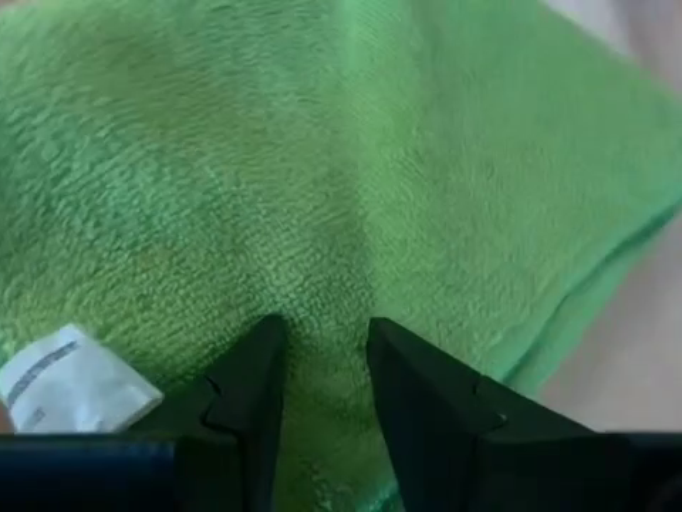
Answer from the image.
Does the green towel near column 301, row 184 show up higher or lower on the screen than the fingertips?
Higher.
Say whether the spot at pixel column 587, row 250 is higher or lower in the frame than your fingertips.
Higher.
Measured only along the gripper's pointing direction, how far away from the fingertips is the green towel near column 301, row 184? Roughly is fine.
About 0.03 m.
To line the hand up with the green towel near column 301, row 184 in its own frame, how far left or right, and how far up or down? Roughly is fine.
0.01 m to the left, 0.03 m up.
